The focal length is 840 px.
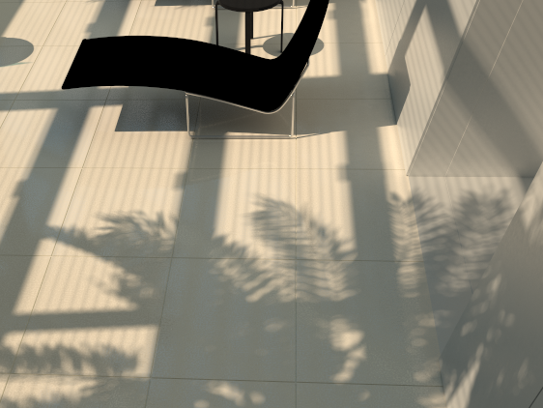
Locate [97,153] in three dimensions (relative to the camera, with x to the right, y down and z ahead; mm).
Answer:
(-1383, -400, 6746)

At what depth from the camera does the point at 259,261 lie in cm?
558

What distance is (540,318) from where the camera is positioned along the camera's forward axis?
3.70 metres

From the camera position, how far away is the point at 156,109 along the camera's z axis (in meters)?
7.35

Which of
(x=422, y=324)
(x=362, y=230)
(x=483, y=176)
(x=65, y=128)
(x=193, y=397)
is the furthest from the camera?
(x=65, y=128)

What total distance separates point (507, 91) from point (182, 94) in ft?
9.22

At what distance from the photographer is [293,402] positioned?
4.51m

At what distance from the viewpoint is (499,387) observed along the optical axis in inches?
155

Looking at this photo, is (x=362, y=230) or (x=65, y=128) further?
(x=65, y=128)

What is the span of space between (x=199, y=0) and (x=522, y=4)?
439 centimetres

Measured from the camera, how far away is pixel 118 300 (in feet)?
17.1

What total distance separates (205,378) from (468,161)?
2.77 m

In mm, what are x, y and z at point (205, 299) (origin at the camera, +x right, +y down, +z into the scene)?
(-411, 590, 5244)

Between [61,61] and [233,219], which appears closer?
[233,219]

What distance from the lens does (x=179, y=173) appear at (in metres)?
6.49

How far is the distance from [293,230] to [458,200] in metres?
1.22

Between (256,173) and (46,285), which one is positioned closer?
(46,285)

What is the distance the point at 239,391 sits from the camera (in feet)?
15.0

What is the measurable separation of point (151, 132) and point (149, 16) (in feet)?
7.98

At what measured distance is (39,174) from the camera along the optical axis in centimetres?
648

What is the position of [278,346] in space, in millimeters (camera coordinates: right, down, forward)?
(46, 827, 4887)

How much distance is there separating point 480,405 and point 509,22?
278 cm

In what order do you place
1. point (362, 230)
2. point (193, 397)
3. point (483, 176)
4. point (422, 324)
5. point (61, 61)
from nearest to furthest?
point (193, 397) → point (422, 324) → point (362, 230) → point (483, 176) → point (61, 61)
